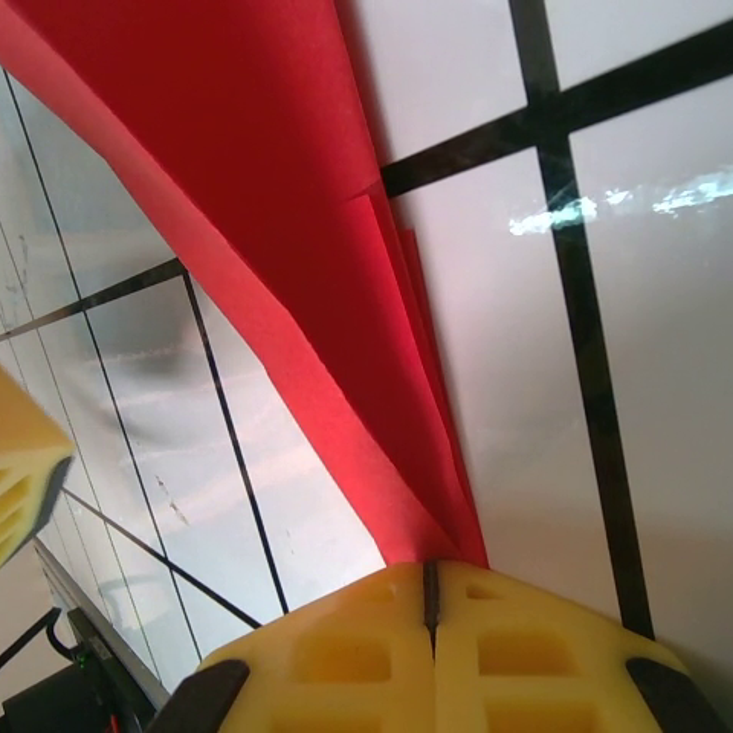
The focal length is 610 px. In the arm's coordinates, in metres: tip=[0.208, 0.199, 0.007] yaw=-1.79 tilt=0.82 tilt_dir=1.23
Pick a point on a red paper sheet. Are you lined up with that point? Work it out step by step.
Red paper sheet: pixel (220, 107)
Spot straight below the gripper: (447, 587)
Gap right in the picture ≈ -0.025 m
Gap up in the picture ≈ 0.070 m
Picture right, in the arm's axes = (cos(yaw), sin(yaw)) = (cos(-1.79), sin(-1.79)) = (-0.217, -0.976)
Picture up, in the arm's axes = (-sin(yaw), cos(yaw)) = (0.976, -0.217)
Move = gap right × picture right + gap up × picture up = -0.025 × (-0.217, -0.976) + 0.070 × (0.976, -0.217) = (0.074, 0.009) m
New position = tip + move = (0.208, 0.199) + (0.074, 0.009) = (0.282, 0.208) m
Distance to move = √(0.074² + 0.009²) = 0.075 m
Lined up (within 0.02 m)? 0.075 ≥ 0.02, so no
